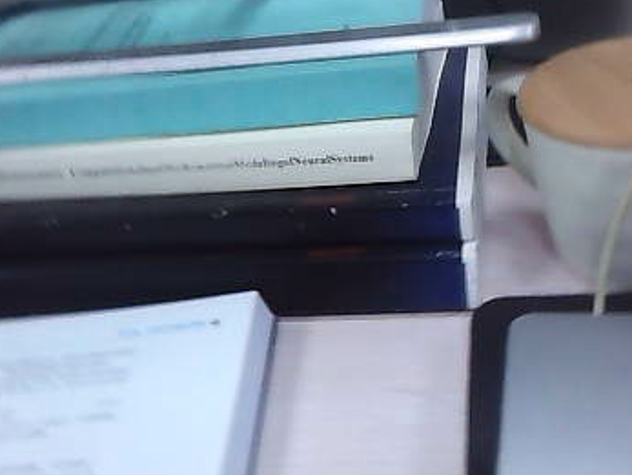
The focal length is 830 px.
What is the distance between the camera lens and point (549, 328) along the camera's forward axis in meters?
0.29

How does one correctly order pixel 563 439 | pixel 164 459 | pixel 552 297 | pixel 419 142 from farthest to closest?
pixel 419 142, pixel 552 297, pixel 164 459, pixel 563 439

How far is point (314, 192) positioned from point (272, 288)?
46mm

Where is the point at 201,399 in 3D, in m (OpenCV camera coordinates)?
(-0.043, 0.061, 0.312)

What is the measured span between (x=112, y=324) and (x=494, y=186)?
208mm

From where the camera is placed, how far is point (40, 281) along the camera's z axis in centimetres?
38.6

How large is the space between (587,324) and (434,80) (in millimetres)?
173

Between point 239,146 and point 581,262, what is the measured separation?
15.8 centimetres

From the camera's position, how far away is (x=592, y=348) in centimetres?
28.1

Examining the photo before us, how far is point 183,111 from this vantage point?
0.38 metres

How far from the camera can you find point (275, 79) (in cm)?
36.4

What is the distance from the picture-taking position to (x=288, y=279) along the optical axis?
36.2 centimetres

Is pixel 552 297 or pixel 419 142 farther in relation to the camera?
pixel 419 142

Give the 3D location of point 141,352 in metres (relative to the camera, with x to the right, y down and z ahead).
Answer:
(-0.071, 0.047, 0.343)

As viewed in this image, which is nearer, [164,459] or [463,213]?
[164,459]

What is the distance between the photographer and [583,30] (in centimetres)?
56.0

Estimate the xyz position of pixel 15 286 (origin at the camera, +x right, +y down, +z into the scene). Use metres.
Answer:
(-0.137, 0.023, 0.390)

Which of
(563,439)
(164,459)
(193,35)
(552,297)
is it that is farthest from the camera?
(193,35)

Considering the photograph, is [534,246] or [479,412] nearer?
[479,412]

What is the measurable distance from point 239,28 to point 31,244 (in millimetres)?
143

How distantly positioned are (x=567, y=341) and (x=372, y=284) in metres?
0.10

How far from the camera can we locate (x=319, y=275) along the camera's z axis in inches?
14.12

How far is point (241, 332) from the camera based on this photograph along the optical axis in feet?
1.12
